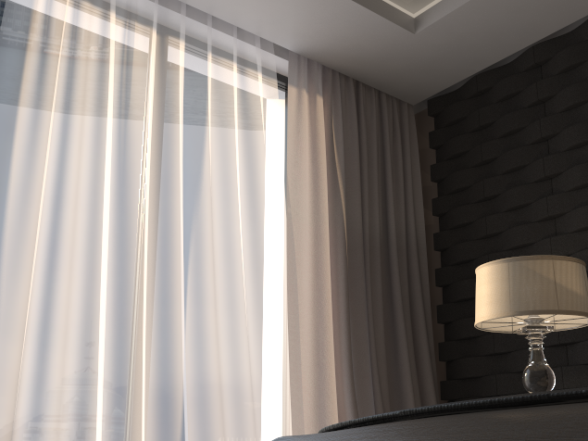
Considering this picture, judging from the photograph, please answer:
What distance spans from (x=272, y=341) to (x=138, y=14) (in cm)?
156

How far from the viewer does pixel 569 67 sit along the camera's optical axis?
150 inches

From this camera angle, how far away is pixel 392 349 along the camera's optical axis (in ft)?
13.6

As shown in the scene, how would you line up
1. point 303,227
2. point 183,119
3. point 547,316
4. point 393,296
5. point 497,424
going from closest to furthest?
point 497,424 < point 547,316 < point 183,119 < point 303,227 < point 393,296

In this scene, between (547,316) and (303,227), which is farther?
(303,227)

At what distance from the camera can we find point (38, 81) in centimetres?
319

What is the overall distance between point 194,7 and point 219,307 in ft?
4.55

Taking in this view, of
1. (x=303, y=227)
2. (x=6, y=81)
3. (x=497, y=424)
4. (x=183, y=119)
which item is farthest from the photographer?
(x=303, y=227)

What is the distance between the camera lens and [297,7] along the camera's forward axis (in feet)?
12.3

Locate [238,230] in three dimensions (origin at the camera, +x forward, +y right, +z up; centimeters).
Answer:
(368, -25, -4)

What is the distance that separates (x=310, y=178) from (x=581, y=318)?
156cm

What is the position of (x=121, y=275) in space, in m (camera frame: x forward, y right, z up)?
(3.26, -0.68, -0.22)

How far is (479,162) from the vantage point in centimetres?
423

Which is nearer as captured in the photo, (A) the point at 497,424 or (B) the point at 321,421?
(A) the point at 497,424

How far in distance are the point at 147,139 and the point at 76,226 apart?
0.49 m

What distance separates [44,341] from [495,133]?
8.00 ft

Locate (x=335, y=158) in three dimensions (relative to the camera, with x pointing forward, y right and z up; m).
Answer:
(4.17, 0.22, 0.32)

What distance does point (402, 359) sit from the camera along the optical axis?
407 centimetres

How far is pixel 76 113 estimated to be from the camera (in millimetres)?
3244

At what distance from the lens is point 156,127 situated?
3.57 metres

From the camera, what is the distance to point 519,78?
408 cm

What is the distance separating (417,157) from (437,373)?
4.02 feet

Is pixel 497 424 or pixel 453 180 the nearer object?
pixel 497 424
